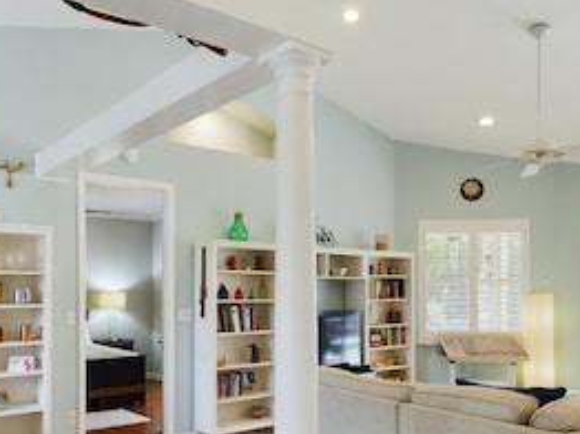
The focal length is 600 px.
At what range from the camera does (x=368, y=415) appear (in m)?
3.39

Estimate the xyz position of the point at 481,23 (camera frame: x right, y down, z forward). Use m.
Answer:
(1.32, -1.35, 4.40)

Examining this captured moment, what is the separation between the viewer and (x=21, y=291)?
4.31 metres

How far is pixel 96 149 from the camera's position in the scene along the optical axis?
3.69m

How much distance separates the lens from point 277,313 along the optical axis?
7.56 ft

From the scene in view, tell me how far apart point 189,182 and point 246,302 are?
1.24 m

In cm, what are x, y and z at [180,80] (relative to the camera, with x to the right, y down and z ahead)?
(-51, -62, 276)

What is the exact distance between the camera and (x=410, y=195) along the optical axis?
7.42m

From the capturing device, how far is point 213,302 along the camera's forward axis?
5248 mm

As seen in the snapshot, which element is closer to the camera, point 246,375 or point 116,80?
point 116,80

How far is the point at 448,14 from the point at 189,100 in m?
2.37

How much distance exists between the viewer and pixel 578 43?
4521 mm

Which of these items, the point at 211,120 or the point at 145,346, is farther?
the point at 145,346

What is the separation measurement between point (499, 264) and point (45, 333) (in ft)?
16.9

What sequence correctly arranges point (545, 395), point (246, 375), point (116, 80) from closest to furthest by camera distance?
1. point (545, 395)
2. point (116, 80)
3. point (246, 375)

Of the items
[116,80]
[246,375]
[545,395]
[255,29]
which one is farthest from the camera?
[246,375]

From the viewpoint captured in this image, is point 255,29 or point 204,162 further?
point 204,162

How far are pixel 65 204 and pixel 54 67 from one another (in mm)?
1077

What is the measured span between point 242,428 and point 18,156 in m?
3.07

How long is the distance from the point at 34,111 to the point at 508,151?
512 cm

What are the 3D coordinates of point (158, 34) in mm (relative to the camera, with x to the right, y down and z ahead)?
(-1173, -1583, 5262)

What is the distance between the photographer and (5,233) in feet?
13.9

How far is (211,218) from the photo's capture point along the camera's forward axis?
224 inches
